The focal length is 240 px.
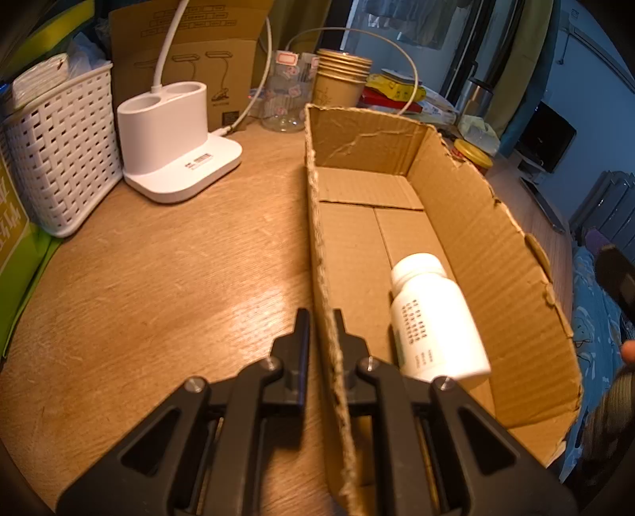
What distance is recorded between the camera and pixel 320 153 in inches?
8.55

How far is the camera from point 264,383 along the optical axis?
7.0 cm

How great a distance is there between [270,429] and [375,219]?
16.8cm

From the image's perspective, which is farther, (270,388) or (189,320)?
(189,320)

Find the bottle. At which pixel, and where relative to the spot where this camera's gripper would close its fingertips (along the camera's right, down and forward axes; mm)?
[434, 317], offset (55, -7, -31)

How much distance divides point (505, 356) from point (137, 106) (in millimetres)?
335

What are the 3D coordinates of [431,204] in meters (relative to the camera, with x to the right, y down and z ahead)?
(0.108, -0.049, 0.204)

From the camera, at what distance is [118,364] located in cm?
8.9

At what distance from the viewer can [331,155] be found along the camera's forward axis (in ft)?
0.723

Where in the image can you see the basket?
(60, 151)

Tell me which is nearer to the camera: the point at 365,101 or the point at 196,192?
the point at 196,192

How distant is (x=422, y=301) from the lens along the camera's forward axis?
10.9cm

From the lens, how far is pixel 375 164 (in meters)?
0.232

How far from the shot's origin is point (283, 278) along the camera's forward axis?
148 mm

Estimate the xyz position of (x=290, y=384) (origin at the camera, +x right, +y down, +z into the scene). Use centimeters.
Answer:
(-0.8, 4.2, 7.2)

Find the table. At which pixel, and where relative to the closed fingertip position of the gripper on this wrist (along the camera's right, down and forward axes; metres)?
(158, 286), offset (-0.094, -0.017, -0.007)

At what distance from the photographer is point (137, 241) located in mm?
138

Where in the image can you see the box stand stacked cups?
[339,80]

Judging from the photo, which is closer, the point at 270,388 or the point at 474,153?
the point at 270,388

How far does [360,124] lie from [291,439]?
24.0 centimetres

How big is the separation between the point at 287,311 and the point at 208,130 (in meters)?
0.233
